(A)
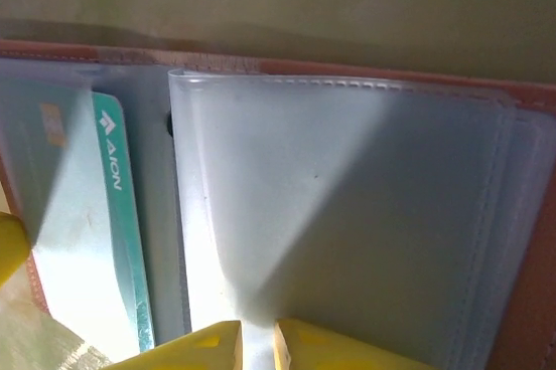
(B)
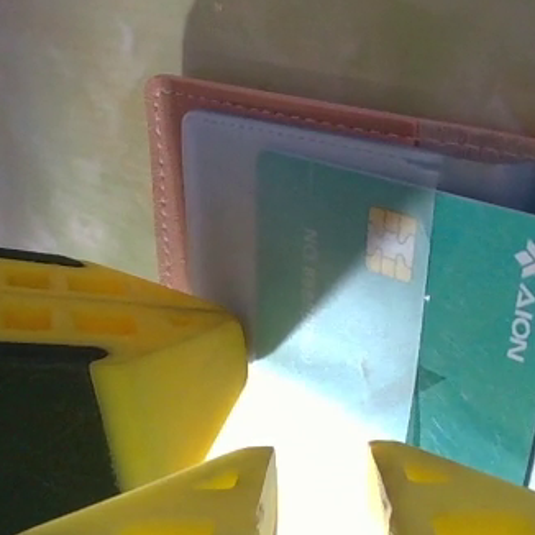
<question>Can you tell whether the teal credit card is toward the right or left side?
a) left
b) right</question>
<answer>b) right</answer>
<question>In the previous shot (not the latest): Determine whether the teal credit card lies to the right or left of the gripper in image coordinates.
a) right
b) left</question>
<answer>b) left</answer>
